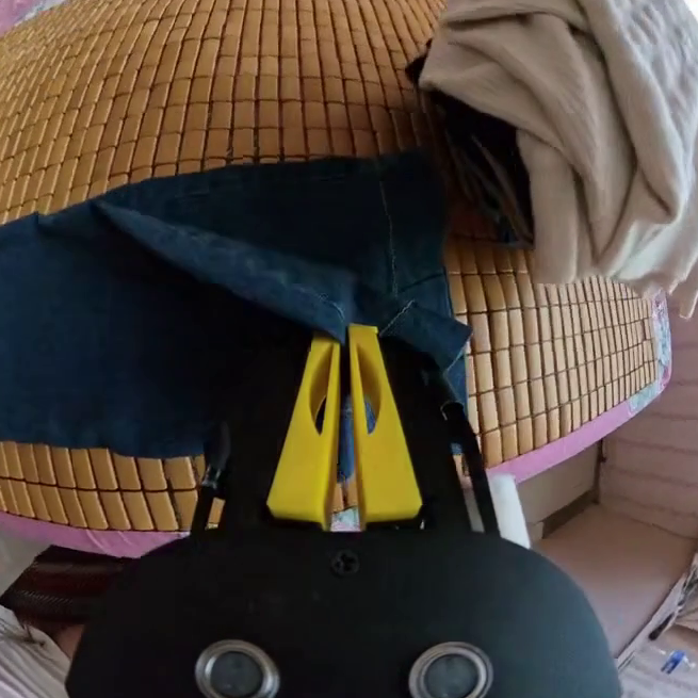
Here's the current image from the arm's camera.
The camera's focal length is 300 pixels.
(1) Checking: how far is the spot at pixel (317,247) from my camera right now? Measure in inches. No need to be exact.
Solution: roughly 9 inches
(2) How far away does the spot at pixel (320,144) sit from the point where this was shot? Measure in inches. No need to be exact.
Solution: roughly 10 inches
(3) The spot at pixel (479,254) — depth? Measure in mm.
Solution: roughly 291 millimetres
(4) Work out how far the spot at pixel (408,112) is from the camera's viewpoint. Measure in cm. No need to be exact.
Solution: roughly 28 centimetres
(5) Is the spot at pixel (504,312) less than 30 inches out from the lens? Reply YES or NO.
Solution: YES
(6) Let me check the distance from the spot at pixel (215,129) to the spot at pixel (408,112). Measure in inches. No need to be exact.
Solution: roughly 9 inches
